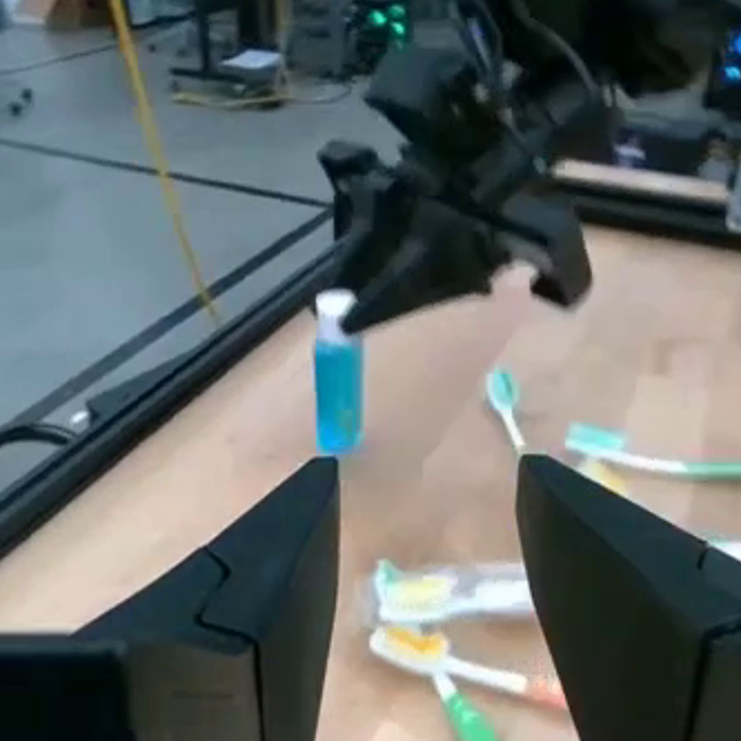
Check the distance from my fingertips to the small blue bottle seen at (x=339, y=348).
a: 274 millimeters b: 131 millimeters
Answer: a: 274 millimeters
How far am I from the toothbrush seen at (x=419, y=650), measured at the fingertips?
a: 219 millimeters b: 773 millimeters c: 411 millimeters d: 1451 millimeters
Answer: a: 219 millimeters
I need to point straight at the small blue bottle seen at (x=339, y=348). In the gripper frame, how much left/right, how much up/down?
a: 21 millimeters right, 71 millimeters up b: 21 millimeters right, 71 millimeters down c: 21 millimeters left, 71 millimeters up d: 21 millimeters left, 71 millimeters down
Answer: d: 21 millimeters left, 71 millimeters down
